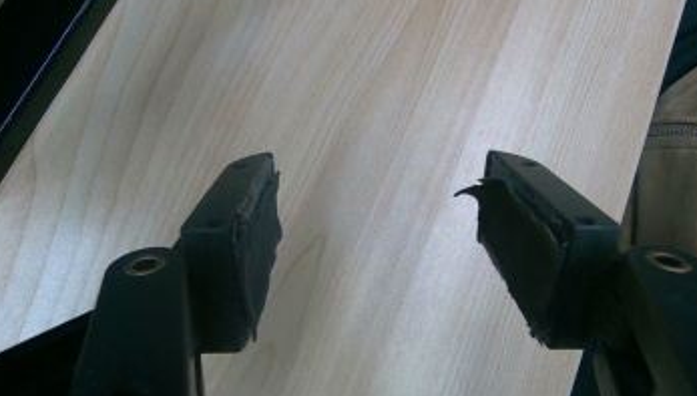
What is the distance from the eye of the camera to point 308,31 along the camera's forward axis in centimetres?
19.6

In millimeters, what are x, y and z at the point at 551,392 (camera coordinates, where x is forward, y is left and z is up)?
(187, -87, -84)

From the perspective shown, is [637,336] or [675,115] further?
[675,115]

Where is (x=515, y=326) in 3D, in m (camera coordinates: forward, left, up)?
(0.189, -0.072, -0.056)

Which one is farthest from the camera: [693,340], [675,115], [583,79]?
[675,115]

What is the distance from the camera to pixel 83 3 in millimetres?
178

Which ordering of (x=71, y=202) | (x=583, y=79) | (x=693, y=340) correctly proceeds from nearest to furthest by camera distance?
(x=693, y=340), (x=71, y=202), (x=583, y=79)

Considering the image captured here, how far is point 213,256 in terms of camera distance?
0.254 ft

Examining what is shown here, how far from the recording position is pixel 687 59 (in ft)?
0.970

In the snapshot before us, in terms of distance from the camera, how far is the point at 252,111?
0.188 metres

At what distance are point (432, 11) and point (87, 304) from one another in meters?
0.196

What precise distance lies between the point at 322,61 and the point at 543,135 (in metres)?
0.108

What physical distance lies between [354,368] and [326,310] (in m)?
0.026

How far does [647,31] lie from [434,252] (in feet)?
0.537

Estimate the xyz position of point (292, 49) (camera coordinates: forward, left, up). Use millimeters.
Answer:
(194, 25, 66)

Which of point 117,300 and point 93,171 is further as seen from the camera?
point 93,171

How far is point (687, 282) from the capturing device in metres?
0.066

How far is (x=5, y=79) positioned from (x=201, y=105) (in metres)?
0.073

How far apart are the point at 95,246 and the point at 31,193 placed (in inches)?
1.31

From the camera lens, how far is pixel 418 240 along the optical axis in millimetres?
189

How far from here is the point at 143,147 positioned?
18.1cm

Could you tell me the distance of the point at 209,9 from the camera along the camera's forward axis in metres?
0.192

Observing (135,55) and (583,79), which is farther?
(583,79)
